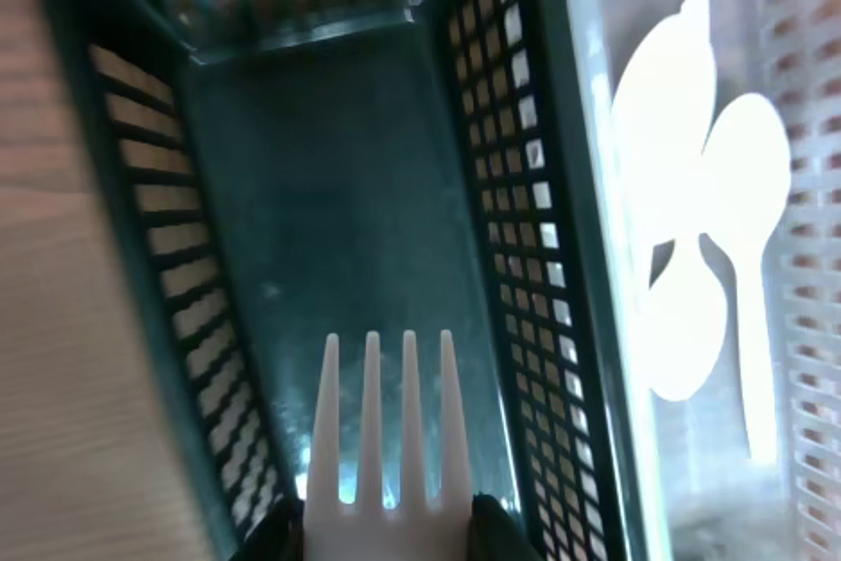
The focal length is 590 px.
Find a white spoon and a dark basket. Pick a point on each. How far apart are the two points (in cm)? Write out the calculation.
White spoon: pixel (745, 151), depth ≈ 23.9 cm
Dark basket: pixel (339, 142), depth ≈ 22.7 cm
Offset across the image ≈ 16.7 cm
Depth offset = 23.9 − 22.7 = 1.2 cm
Straight-line distance = √(offset across the image² + depth offset²) = √(16.7² + 1.2²) = 16.7 cm
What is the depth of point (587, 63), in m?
0.150
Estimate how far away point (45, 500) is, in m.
0.245
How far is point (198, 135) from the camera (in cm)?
22.0
